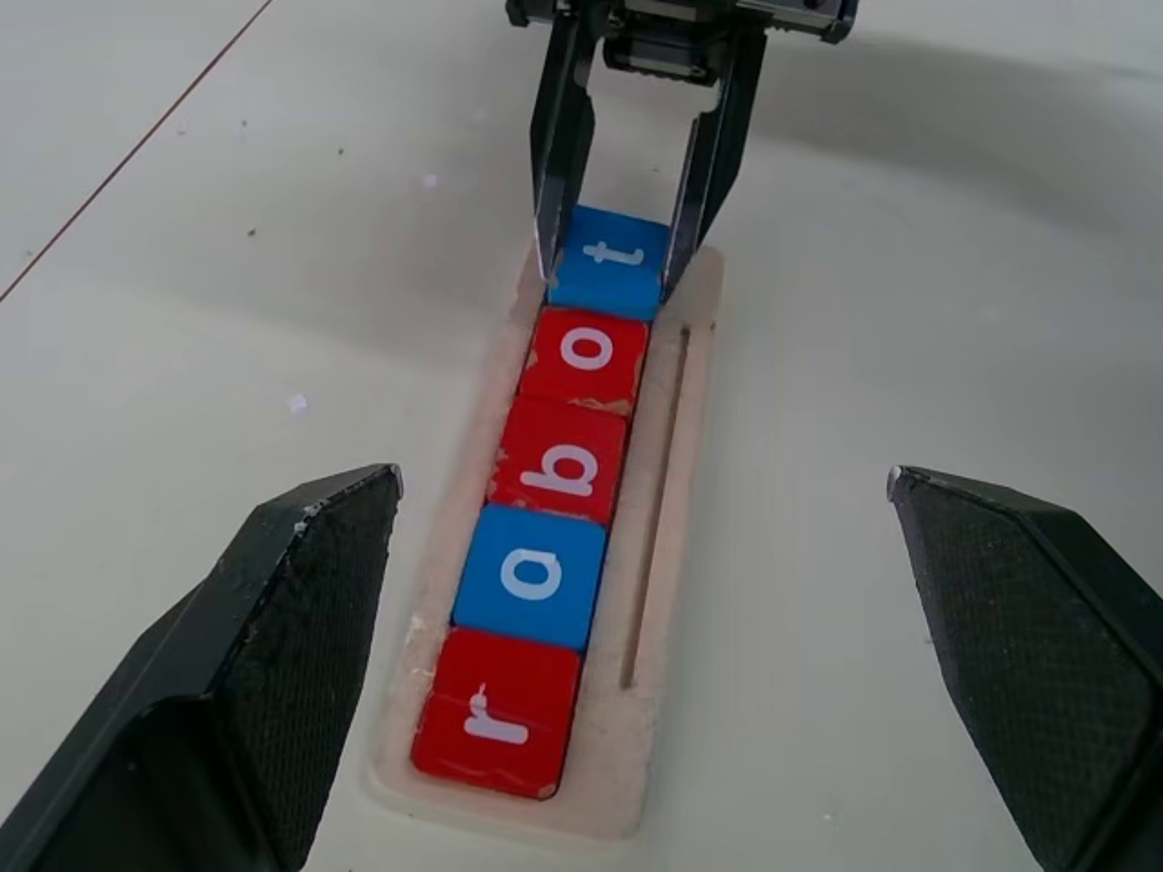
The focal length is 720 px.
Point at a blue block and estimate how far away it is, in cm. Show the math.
Position in the image: (531, 576)
Opposite edges: (467, 562), (597, 589)
Span in pixels = sqrt((597 - 467)^2 + (589 - 562)^2) = 133 px
Actual span ≈ 3.1 cm
Depth = focal length * actual span / span in pixels = 720 * 3.1 / 133 = 16.8 cm
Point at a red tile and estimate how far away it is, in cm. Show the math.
Position in the image: (498, 709)
Opposite edges: (481, 785), (512, 639)
Span in pixels = sqrt((512 - 481)^2 + (785 - 639)^2) = 149 px
Actual span ≈ 3.0 cm
Depth = focal length * actual span / span in pixels = 720 * 3.0 / 149 = 14.5 cm
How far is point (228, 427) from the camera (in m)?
0.194
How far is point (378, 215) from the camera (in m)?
0.233
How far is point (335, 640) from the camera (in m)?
0.077
